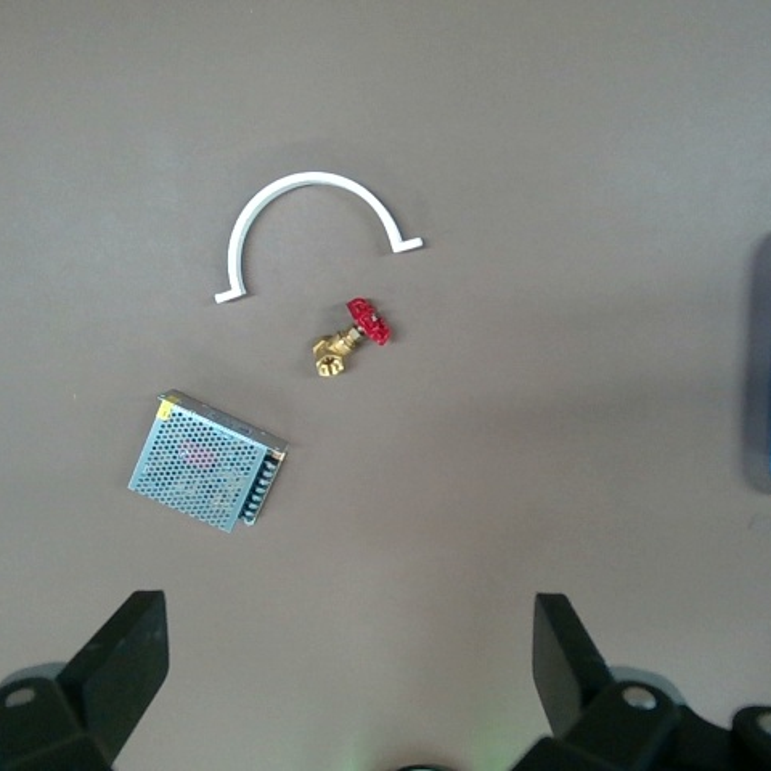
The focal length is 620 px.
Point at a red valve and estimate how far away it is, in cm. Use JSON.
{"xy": [371, 325], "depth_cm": 56.3}
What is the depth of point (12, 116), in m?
0.574
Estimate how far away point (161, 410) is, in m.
0.595
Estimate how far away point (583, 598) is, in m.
0.661
